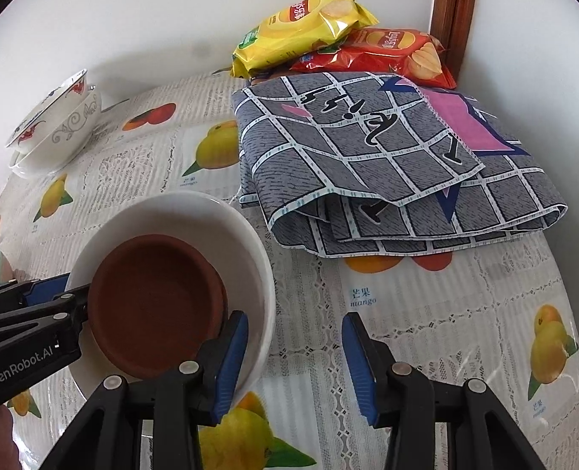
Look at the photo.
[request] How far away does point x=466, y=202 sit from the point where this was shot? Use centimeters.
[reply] About 16.0 centimeters.
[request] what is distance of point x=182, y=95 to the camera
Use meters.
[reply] About 0.318 meters.
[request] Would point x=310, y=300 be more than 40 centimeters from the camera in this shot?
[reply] No.
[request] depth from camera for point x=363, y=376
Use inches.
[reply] About 3.0 inches.
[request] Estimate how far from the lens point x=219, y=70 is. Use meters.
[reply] About 0.354 meters.
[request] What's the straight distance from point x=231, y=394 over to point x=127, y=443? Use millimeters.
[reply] About 40 millimeters.
